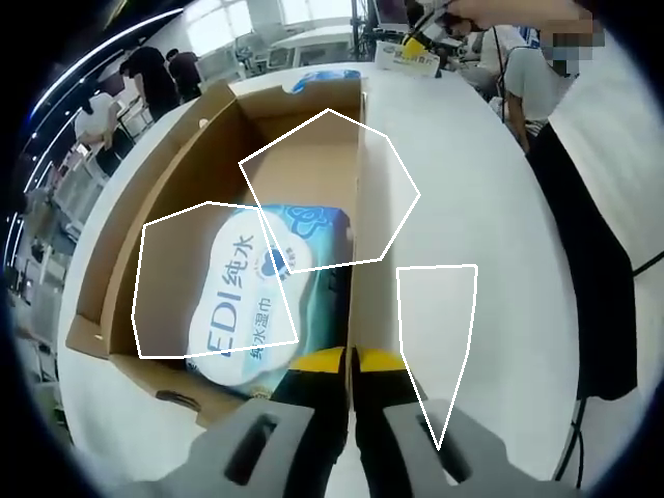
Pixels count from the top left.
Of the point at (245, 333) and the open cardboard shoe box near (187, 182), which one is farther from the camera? the open cardboard shoe box near (187, 182)
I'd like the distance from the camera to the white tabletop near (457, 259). approx. 0.177 m
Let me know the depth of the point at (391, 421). approx. 0.049 m
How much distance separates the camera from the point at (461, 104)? approx. 0.320 m
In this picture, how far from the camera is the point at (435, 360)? approx. 0.141 m
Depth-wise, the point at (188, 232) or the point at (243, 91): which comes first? the point at (188, 232)
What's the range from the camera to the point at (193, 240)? approx. 0.161 m
